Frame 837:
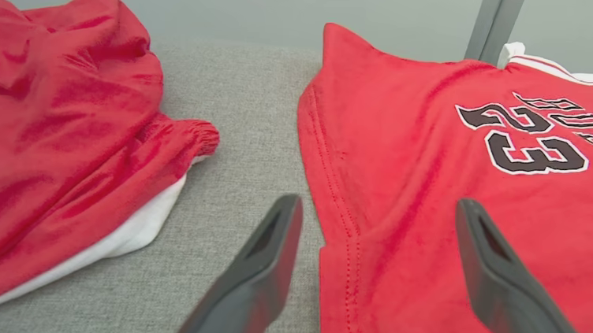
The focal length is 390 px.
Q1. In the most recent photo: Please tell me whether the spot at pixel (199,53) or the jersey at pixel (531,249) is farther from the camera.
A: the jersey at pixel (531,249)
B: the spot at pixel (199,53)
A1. B

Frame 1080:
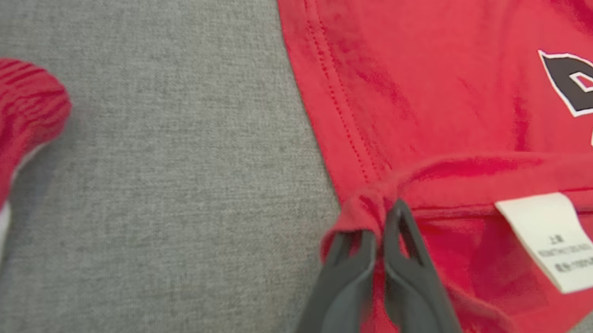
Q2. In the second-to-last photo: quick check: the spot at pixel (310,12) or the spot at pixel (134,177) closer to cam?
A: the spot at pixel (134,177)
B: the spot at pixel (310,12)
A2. A

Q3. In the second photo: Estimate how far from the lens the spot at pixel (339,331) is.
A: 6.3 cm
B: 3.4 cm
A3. A

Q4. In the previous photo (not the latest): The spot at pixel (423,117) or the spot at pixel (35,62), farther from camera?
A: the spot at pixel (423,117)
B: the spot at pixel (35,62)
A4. A

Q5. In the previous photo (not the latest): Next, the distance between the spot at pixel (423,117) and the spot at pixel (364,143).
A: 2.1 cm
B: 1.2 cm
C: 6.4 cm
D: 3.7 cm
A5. C

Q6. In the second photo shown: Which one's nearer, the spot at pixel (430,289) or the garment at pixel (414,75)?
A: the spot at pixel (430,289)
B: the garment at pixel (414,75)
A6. A

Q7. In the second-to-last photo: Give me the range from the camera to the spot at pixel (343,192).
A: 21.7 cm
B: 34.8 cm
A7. A

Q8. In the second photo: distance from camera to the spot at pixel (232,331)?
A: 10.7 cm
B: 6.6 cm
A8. A

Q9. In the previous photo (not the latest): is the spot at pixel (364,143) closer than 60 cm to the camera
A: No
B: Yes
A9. B

